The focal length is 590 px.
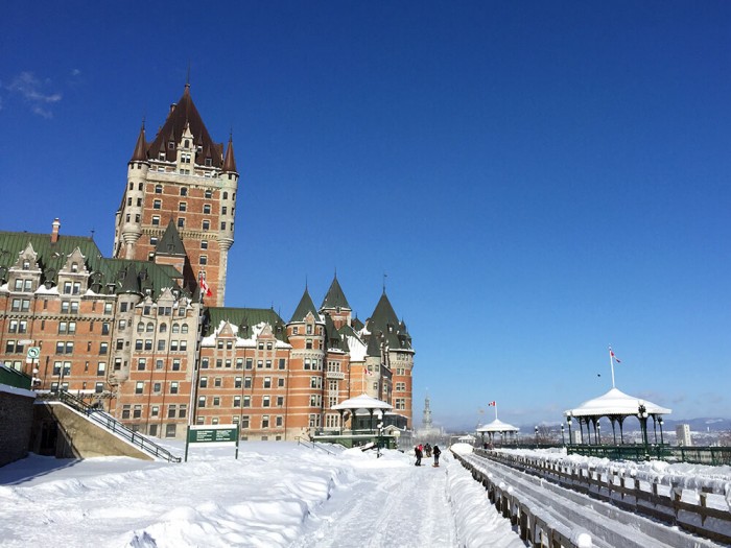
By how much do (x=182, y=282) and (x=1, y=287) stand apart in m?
19.7

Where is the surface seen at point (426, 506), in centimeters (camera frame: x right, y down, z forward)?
(235, 897, 2262)

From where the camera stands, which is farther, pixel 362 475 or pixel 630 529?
pixel 362 475

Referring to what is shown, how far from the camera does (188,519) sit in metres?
14.5

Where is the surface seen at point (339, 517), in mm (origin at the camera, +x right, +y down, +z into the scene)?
(-864, 8219, 19844)

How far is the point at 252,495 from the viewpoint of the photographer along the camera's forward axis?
21203mm

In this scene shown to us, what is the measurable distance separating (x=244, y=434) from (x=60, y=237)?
107 feet

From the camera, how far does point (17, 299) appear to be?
6244 centimetres

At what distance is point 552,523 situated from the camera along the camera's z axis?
8773 mm

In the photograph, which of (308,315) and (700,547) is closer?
(700,547)

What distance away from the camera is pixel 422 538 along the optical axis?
1622 cm

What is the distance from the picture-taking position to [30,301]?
206ft

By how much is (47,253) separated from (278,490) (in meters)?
57.4

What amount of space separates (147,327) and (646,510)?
2423 inches

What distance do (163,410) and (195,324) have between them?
1042 centimetres

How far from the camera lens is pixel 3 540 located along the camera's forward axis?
40.4 ft

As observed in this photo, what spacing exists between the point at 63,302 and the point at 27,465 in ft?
125

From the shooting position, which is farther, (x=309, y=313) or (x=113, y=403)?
(x=309, y=313)

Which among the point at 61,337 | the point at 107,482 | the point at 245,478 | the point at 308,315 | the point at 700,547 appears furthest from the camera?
the point at 308,315

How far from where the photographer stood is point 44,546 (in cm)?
1218

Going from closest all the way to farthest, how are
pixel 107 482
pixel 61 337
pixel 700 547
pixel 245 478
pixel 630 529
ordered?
pixel 700 547
pixel 630 529
pixel 107 482
pixel 245 478
pixel 61 337

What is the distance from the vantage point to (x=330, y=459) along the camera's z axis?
4228 centimetres

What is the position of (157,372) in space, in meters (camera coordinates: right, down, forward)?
(-23.78, 11.21, 67.06)
